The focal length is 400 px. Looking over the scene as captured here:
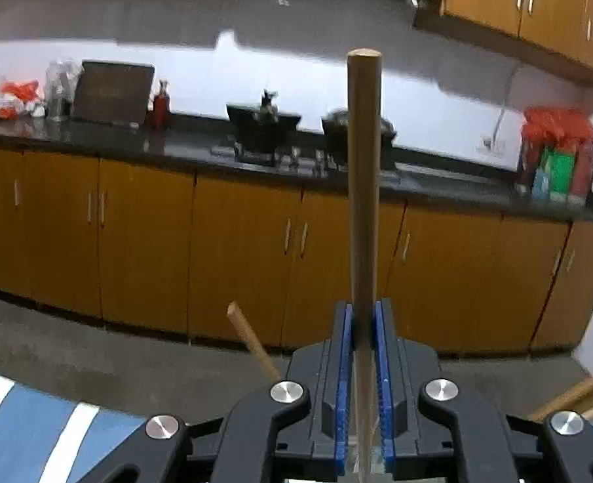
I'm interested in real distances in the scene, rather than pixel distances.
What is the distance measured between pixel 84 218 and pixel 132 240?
216 millimetres

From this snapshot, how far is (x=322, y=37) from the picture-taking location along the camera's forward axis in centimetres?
173.7

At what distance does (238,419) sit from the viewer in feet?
0.246

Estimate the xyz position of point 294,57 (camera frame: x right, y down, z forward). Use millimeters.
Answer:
(-30, -857, 1766)

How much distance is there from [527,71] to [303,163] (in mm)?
1393

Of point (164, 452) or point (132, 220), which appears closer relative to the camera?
point (164, 452)

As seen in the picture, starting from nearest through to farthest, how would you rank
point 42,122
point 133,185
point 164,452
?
point 164,452, point 133,185, point 42,122

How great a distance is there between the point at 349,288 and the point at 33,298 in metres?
1.383

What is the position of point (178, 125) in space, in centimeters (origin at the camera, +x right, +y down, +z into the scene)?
(-57.7, -53.5, 182.3)

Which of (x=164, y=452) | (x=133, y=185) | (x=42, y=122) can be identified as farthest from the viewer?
(x=42, y=122)

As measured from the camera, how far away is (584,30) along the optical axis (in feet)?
4.504

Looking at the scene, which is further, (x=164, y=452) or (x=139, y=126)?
(x=139, y=126)

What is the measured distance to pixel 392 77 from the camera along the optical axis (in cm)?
180.6

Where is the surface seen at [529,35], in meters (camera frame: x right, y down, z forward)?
(1.005, -0.911, 1.397)

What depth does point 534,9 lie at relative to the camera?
1.352 meters

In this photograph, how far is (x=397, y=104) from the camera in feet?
6.073

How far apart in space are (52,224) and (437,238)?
59.85 inches

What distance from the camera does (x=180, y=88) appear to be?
1789 millimetres

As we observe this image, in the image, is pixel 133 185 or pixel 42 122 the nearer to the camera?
pixel 133 185

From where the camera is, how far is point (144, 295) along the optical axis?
4.968 feet

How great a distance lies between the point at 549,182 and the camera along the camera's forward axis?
1.713 meters

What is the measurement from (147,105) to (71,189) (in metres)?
0.617

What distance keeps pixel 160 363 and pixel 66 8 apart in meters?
1.796
